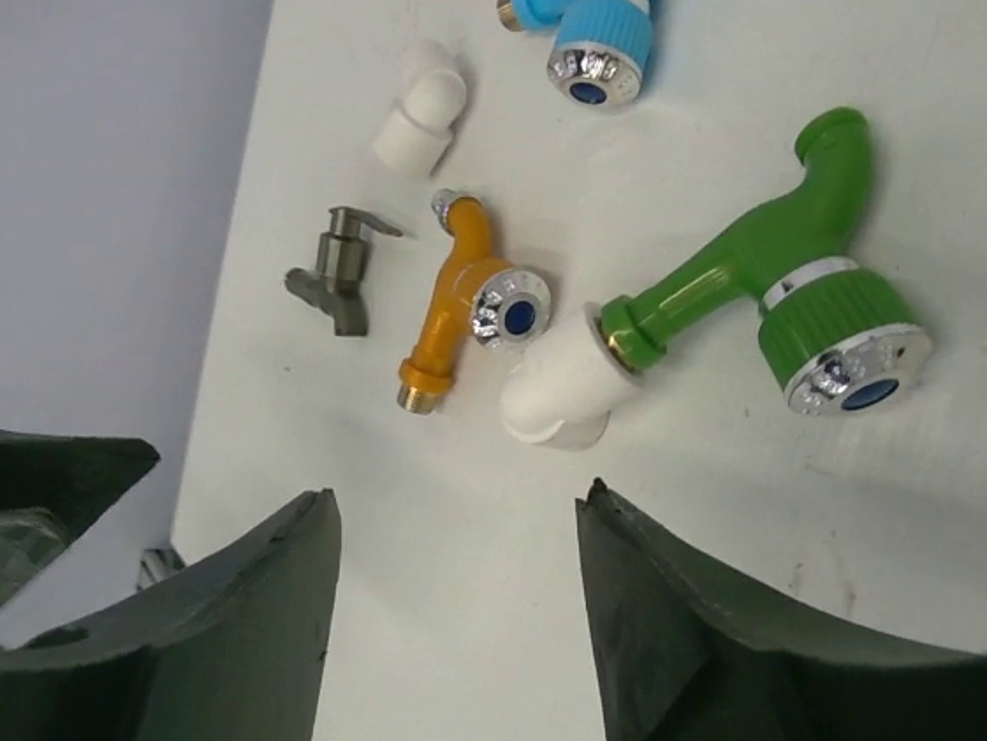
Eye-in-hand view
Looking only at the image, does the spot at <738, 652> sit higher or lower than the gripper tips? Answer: In the image, the spot at <738, 652> appears lower than the gripper tips.
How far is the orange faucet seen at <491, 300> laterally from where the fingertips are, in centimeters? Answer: My estimate is 1.3 cm right.
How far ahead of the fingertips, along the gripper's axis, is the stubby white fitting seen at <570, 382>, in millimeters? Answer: About 82 mm, forward only.
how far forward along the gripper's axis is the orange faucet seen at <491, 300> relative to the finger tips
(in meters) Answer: Roughly 0.140 m ahead of the tips.
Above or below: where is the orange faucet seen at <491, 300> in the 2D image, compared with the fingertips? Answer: In the 2D image, the orange faucet seen at <491, 300> is above the fingertips.
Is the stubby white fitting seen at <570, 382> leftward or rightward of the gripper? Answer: Confirmed: right.
